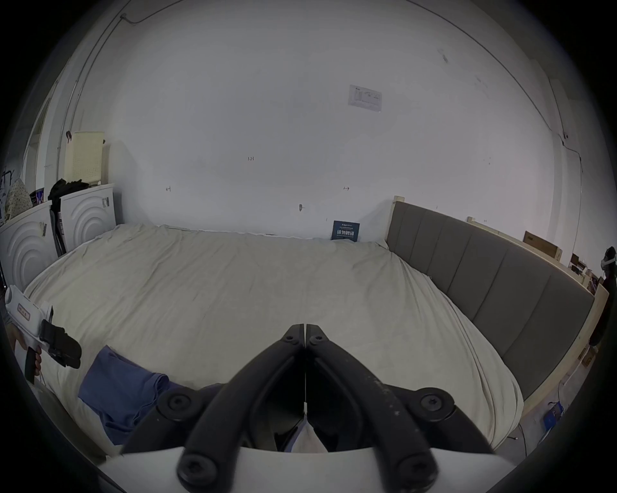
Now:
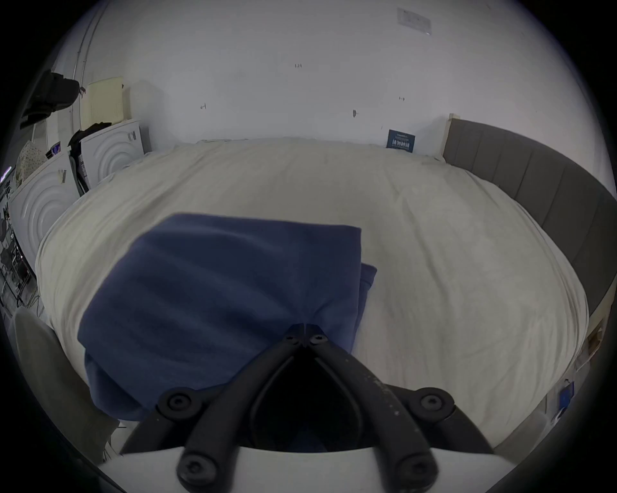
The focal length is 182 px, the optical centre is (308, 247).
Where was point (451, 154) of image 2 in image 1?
[393, 241]
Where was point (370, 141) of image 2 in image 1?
[315, 235]
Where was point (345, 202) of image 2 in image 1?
[244, 352]
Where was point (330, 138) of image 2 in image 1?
[278, 232]
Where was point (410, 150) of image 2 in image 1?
[354, 239]
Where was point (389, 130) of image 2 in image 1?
[334, 221]
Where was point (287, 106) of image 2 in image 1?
[239, 199]
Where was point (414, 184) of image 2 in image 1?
[321, 314]
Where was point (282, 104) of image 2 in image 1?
[236, 197]
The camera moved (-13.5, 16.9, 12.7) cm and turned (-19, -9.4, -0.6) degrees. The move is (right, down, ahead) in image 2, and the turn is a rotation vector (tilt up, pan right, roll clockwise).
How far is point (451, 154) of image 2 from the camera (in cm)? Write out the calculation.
In image 1: (393, 241)
Lens distortion: too large to triangulate
Depth ≈ 70.9 cm
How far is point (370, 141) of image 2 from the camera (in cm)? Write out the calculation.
In image 1: (315, 235)
Lens distortion: too large to triangulate
Depth ≈ 94.0 cm
